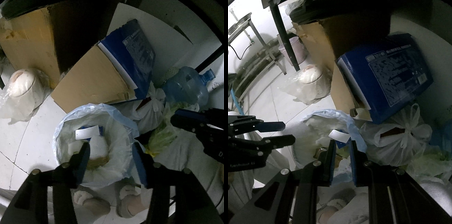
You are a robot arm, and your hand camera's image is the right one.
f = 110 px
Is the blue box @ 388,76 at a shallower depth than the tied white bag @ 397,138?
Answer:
Yes
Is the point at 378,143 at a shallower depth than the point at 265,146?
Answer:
No
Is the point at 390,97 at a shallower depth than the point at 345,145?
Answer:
Yes
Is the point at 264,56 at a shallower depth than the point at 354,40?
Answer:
No
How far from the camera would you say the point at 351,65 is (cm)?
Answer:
Its depth is about 20.9cm.
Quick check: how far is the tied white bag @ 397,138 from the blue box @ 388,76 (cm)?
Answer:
roughly 17.5cm
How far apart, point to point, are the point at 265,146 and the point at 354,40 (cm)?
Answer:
I get 48.7cm.
